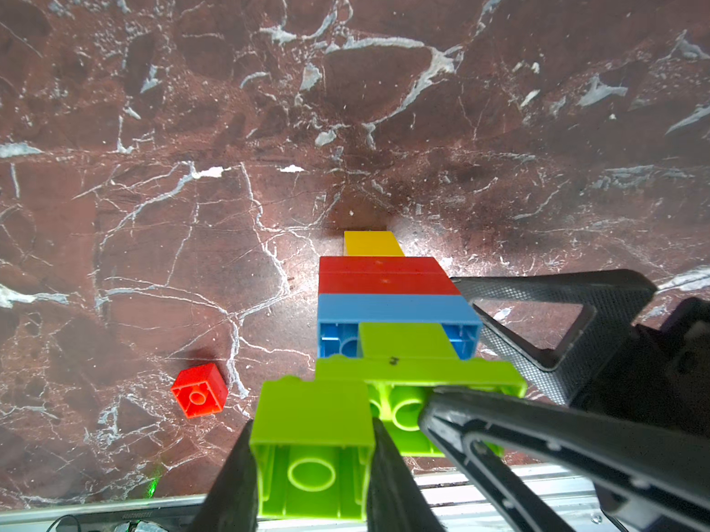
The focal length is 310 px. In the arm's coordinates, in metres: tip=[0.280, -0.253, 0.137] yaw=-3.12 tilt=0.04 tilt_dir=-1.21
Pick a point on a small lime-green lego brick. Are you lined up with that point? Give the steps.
Small lime-green lego brick: at (312, 437)
Going straight down, the gripper lands at: (314, 431)
Error right in the image ≈ 0.000 m
Error up in the image ≈ 0.015 m
Image right, in the arm's axes = (cos(yaw), sin(yaw)) = (cos(-3.12), sin(-3.12)) = (-1.000, -0.022)
Image up, in the arm's axes = (-sin(yaw), cos(yaw)) = (0.022, -1.000)
Move = error right · image right + error up · image up = 0.000 · (-1.000, -0.022) + 0.015 · (0.022, -1.000) = (0.000, -0.015) m
Goal = tip + move = (0.280, -0.253) + (0.000, -0.015) = (0.280, -0.268) m
Length of the move = √(0.000² + (-0.015)²) = 0.015 m
Lined up (within 0.02 m)? 0.015 < 0.02, so yes
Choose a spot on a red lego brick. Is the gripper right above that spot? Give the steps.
Red lego brick: at (199, 390)
Going straight down, the gripper lands at: (314, 431)
Error right in the image ≈ -0.092 m
Error up in the image ≈ -0.105 m, ignoring height (the point only appears above the landing spot because of the viewpoint)
Image right, in the arm's axes = (cos(yaw), sin(yaw)) = (cos(-3.12), sin(-3.12)) = (-1.000, -0.022)
Image up, in the arm's axes = (-sin(yaw), cos(yaw)) = (0.022, -1.000)
Move = error right · image right + error up · image up = -0.092 · (-1.000, -0.022) + (-0.105) · (0.022, -1.000) = (0.090, 0.107) m
Goal = tip + move = (0.280, -0.253) + (0.090, 0.107) = (0.370, -0.146) m
Length of the move = √(0.090² + 0.107²) = 0.140 m
Lined up (within 0.02 m)? 0.140 ≥ 0.02, so no
